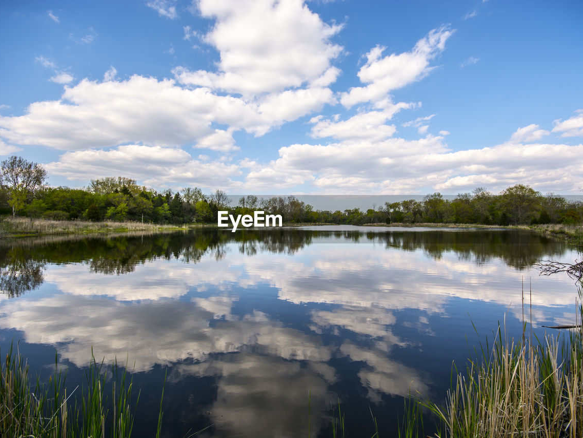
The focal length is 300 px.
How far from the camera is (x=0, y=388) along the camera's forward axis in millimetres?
3136

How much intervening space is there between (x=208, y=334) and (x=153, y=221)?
67.6 meters

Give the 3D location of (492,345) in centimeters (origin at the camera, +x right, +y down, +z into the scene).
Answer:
(360, 226, 525)

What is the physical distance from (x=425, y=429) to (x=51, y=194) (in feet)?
212

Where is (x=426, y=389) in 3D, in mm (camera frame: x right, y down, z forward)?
(1792, 2256, 3904)

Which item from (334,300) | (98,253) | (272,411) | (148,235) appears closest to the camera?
(272,411)

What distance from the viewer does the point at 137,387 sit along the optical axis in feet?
13.2

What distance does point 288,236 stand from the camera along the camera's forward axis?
36.8m

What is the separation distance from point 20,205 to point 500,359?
4992 cm

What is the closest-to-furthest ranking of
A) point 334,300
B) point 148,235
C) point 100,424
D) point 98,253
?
point 100,424, point 334,300, point 98,253, point 148,235

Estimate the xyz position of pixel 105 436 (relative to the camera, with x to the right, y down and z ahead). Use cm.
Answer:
(-196, 230, 324)

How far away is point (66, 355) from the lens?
194 inches

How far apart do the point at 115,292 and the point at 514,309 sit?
10.8 metres

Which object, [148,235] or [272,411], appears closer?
[272,411]

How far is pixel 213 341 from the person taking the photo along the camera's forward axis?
18.1ft

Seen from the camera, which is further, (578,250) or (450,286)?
(578,250)

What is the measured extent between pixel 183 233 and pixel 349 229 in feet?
111

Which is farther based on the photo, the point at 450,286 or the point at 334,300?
the point at 450,286

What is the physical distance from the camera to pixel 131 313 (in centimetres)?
704

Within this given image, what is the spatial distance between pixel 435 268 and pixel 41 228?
37483 mm

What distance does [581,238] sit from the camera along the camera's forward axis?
18.0 metres

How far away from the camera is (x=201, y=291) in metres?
9.18

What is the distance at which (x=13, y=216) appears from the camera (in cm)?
3492
